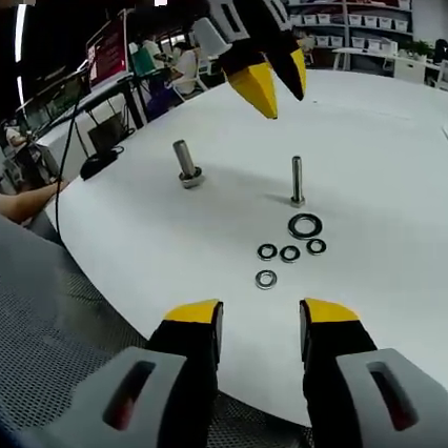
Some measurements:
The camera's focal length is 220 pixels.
Comparing how far the table at pixel (405,270) and the washer at pixel (306,226) are from the camera, the farther is the washer.
The distance between the lens and the threaded stud at pixel (297,180) is 0.235 m.
For the washer at pixel (306,226), the width is 0.037 m.
